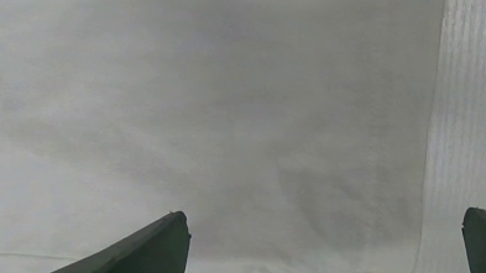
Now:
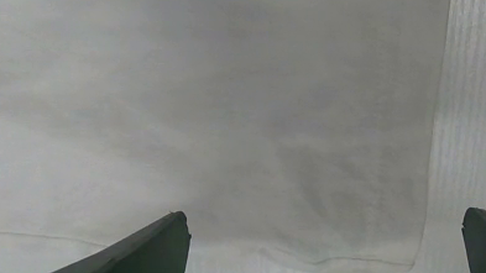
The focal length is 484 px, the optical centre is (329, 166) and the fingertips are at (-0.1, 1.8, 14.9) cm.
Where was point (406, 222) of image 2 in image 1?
[402, 240]
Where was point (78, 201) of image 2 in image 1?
[82, 223]
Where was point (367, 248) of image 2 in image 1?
[365, 266]
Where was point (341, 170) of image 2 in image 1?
[339, 191]
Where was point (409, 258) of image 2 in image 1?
out of view
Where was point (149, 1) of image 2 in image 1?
[152, 25]
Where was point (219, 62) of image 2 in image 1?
[220, 85]
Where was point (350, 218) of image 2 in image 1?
[348, 236]
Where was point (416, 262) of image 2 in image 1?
out of view
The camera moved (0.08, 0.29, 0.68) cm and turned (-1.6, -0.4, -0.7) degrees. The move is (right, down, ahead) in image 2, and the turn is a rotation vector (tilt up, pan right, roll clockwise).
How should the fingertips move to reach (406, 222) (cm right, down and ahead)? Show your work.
Match in image 1: (402, 240)
Lens distortion: small
Corrected for the turn = (402, 240) rotated by (1.6, 0.4, 0.7) degrees = (404, 227)
Disparity in y = 227 - 222 = 5 px, too small to triangulate
Estimated depth ≈ 21.8 cm
Right of the camera = (x - centre x) * depth / focal length = (406 - 329) * 21.8 / 484 = 3.5 cm
Down from the camera = (y - centre y) * depth / focal length = (222 - 166) * 21.8 / 484 = 2.5 cm
From the fingertips = (right, down, depth) - fingertips = (3.5, 2.5, 21.8) - (-0.1, 1.8, 14.9) = (3.6, 0.7, 6.9) cm
Between the fingers? no
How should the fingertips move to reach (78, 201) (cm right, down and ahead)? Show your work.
Match in image 1: (82, 223)
Lens distortion: small
Corrected for the turn = (82, 223) rotated by (1.6, 0.4, 0.7) degrees = (86, 206)
Disparity in x = 86 - 78 = 8 px, too small to triangulate
Estimated depth ≈ 21.5 cm
Right of the camera = (x - centre x) * depth / focal length = (78 - 329) * 21.5 / 484 = -11.1 cm
Down from the camera = (y - centre y) * depth / focal length = (201 - 166) * 21.5 / 484 = 1.6 cm
From the fingertips = (right, down, depth) - fingertips = (-11.1, 1.6, 21.5) - (-0.1, 1.8, 14.9) = (-11.0, -0.2, 6.6) cm
Between the fingers? no
